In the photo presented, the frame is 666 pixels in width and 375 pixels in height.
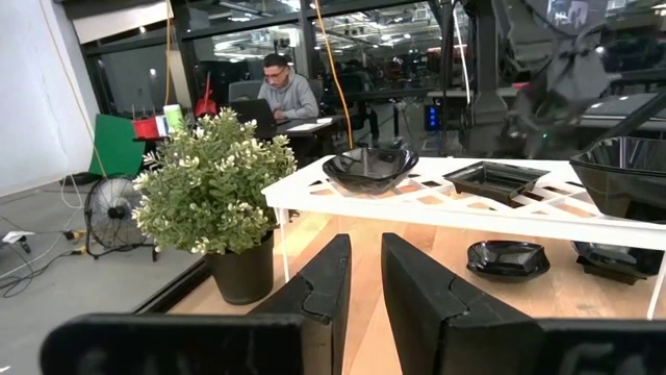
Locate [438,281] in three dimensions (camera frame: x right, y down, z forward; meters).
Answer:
(0.022, 0.019, 0.071)

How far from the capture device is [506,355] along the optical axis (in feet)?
0.14

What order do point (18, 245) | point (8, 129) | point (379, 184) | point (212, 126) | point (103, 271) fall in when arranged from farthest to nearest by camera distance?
point (8, 129)
point (18, 245)
point (103, 271)
point (212, 126)
point (379, 184)

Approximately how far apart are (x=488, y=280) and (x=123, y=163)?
3911 millimetres

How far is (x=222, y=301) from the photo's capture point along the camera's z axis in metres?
0.41

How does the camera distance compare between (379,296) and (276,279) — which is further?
(276,279)

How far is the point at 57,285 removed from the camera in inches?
87.37

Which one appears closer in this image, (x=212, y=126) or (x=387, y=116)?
(x=212, y=126)

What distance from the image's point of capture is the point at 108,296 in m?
2.05

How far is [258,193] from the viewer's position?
1.071 feet

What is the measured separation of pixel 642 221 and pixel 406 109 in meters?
3.32

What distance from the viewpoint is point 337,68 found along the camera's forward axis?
3512 mm

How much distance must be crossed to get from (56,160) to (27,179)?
12.95 inches

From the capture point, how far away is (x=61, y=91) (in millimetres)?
3795

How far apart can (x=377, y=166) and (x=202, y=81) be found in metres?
4.23

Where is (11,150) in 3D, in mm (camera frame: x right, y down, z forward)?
(-3374, -422, 3473)

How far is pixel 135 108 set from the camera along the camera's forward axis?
4.28 m

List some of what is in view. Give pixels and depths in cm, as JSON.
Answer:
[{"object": "potted plant", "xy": [218, 198], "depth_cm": 31.1}]
